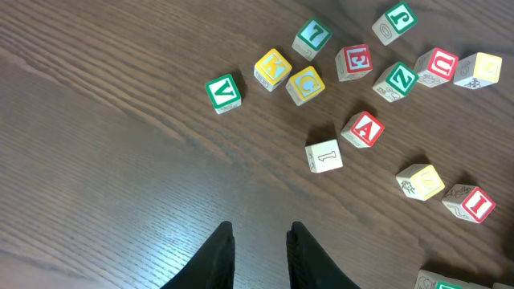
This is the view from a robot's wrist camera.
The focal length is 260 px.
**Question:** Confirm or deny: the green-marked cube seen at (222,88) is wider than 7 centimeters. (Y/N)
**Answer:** N

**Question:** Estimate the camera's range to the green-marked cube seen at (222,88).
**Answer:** roughly 27.5 centimeters

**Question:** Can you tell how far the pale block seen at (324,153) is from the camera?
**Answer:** roughly 27.7 centimeters

